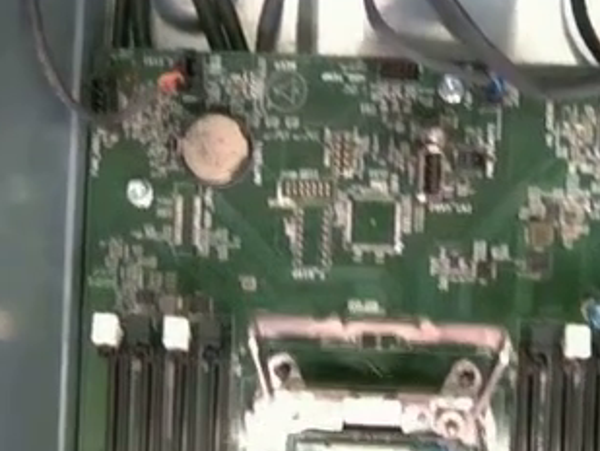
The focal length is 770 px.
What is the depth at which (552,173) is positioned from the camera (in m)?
0.23

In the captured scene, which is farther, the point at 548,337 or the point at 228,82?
the point at 228,82

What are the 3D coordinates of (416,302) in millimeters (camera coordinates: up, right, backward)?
(-23, 36, -234)

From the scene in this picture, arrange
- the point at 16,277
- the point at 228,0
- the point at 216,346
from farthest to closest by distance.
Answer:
the point at 228,0, the point at 216,346, the point at 16,277

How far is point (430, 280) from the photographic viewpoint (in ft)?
0.77

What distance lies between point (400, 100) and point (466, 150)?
0.083 feet

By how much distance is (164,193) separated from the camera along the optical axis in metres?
0.24

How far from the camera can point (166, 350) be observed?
0.774 ft

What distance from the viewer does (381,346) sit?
9.25 inches

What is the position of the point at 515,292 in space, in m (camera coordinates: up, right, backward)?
(-0.020, 0.066, -0.231)

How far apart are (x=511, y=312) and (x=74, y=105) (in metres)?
0.14

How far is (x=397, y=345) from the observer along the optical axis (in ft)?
0.77

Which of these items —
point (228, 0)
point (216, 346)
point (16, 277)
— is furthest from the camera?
point (228, 0)

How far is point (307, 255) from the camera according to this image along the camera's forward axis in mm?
236

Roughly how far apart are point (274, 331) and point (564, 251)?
91 millimetres

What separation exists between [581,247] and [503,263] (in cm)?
2.4

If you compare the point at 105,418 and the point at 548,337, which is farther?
the point at 105,418

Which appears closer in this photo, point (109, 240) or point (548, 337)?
point (548, 337)

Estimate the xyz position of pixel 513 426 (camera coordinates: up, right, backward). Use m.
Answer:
(-0.061, 0.065, -0.230)

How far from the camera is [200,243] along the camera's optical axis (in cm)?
23.9

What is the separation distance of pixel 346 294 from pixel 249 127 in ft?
0.19

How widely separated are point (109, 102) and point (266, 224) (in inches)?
2.35

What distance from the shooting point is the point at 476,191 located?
0.23 metres
